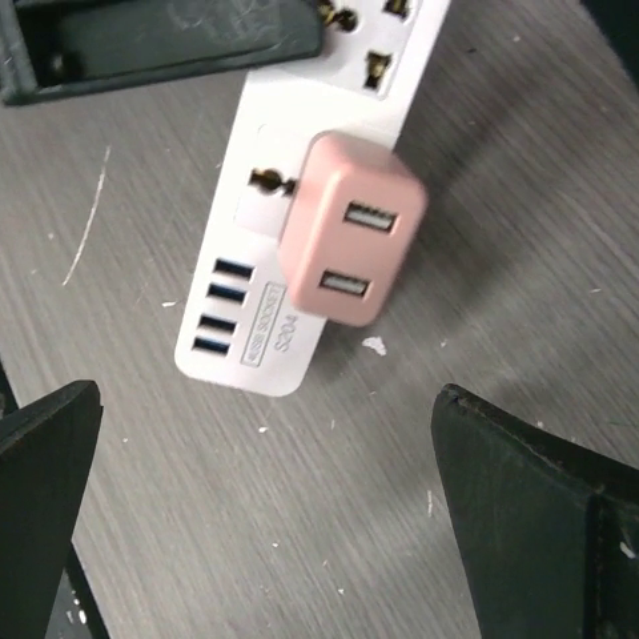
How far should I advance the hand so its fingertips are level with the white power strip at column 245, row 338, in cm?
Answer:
4.3 cm
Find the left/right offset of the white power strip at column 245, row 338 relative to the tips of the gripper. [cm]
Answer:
Left by 0.6 cm
